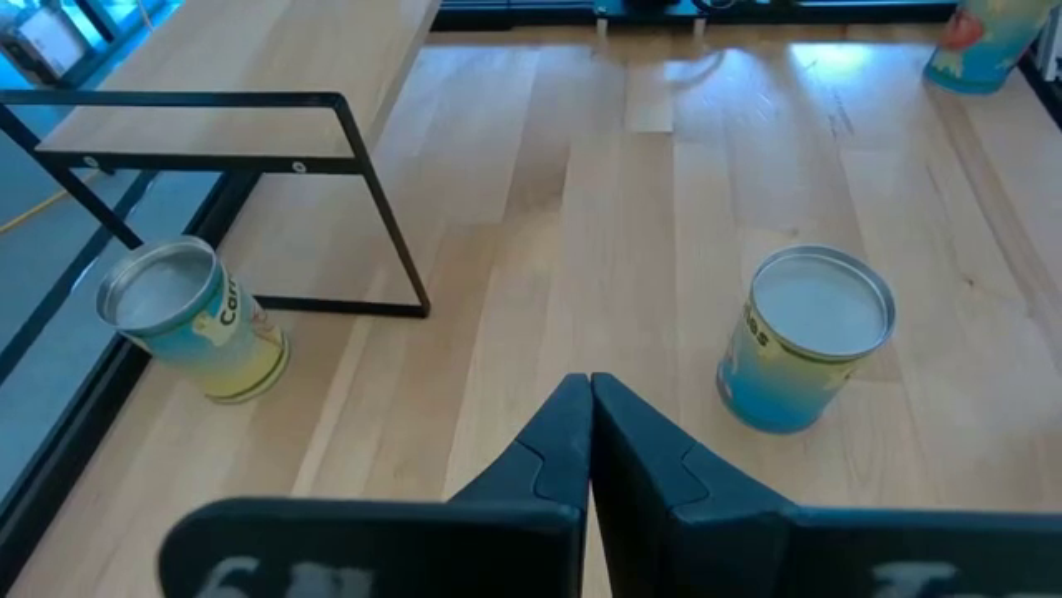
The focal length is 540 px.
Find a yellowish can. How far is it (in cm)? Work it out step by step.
Pixel: (191, 316)
Edge pixels: (127, 254), (265, 391)
Apparent span = sqrt((265 - 127)**2 + (391 - 254)**2) = 194 px
Physical span ~ 11.8 cm
Depth = focal length * physical span / apparent span = 540 * 11.8 / 194 = 32.8 cm
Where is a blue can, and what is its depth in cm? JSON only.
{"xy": [805, 339], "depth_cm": 25.7}
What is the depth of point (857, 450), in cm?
31.8
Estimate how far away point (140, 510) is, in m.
0.33
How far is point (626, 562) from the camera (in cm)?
7.8
